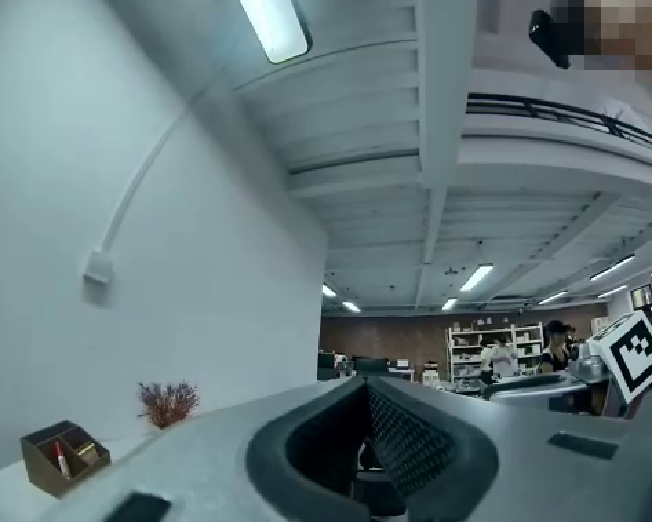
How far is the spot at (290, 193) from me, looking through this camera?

About 1826 millimetres.

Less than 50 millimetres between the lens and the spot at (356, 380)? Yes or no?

No.

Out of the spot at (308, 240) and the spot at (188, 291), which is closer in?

The spot at (188, 291) is nearer.

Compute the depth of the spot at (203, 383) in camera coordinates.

It's 884 millimetres away.

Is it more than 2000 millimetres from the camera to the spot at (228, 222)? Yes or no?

No.

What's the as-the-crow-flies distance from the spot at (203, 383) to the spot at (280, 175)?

Close to 1581 millimetres.

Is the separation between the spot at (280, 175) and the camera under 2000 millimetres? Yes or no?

Yes.

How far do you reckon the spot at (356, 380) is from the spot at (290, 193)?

I get 1882 millimetres.

